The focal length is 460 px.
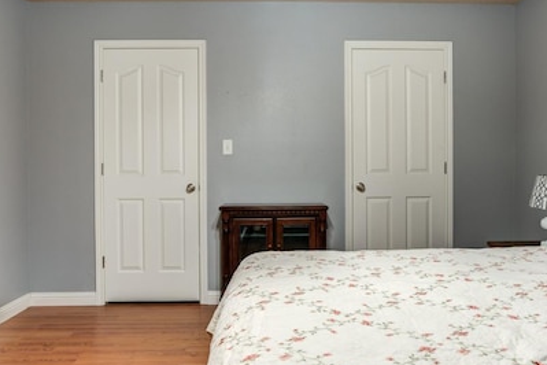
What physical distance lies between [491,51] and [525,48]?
0.24 metres

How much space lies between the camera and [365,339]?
1.19 metres

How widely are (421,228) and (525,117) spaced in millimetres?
1183

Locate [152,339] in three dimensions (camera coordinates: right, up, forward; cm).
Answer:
(-75, -97, 288)

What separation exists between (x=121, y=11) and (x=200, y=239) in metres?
1.90

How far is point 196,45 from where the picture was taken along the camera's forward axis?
3537 millimetres

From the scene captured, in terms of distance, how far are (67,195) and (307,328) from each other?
2.89 m

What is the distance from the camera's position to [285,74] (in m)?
3.59

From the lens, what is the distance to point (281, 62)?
358cm

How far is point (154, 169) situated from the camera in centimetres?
358

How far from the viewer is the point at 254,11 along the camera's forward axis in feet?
11.6

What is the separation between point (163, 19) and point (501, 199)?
10.1 feet

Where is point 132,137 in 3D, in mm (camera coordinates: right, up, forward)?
(-1118, 355, 3566)

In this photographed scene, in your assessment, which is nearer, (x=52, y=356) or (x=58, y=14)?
(x=52, y=356)

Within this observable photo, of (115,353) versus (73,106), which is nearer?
(115,353)

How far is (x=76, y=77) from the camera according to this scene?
3.53 m

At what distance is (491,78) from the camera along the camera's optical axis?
12.1 ft

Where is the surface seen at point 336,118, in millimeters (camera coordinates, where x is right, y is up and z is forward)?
(500, 512, 3633)

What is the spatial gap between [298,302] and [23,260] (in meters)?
2.83

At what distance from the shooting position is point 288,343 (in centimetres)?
117
